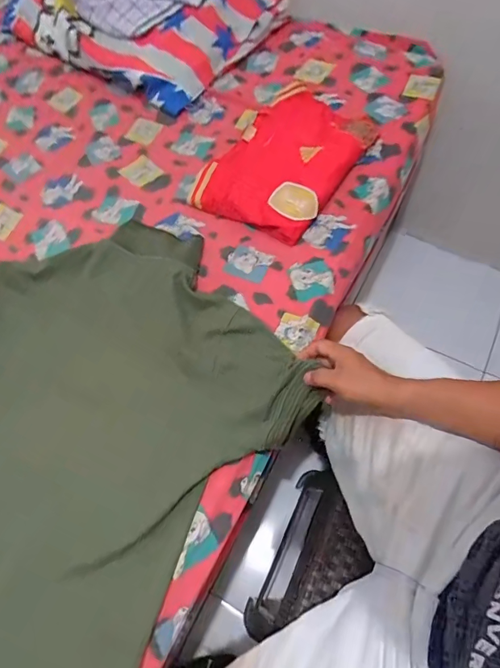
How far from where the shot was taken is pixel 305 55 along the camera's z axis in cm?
80.7

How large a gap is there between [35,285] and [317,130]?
20.81 inches

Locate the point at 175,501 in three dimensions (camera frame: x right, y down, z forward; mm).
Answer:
(-93, 209, 502)

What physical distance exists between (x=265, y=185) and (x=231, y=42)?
373mm

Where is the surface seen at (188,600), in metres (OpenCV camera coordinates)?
(-0.071, 0.309, 0.467)

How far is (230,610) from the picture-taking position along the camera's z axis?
35.17 inches

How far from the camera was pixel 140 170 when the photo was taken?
0.724 metres

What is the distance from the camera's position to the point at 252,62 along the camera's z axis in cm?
84.1

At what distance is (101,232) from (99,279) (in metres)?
0.131

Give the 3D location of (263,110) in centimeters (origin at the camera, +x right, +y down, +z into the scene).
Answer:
(2.6, -41.1, 74.2)

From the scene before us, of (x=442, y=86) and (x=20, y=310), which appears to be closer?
(x=20, y=310)

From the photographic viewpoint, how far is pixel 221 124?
0.773 metres

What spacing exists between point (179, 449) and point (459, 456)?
1.134 feet

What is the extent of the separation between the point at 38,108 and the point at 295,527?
98.1 centimetres

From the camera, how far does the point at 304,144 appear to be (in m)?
0.700

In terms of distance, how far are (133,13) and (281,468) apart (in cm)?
103.6

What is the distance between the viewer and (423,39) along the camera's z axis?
72.8cm

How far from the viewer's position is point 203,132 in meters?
0.770

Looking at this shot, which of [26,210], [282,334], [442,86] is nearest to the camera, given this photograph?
[282,334]

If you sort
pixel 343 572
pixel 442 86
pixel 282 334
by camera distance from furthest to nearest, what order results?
pixel 442 86 > pixel 282 334 > pixel 343 572

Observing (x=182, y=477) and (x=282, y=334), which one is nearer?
(x=182, y=477)

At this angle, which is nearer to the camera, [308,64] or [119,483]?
[119,483]

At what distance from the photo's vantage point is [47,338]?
2.001 feet
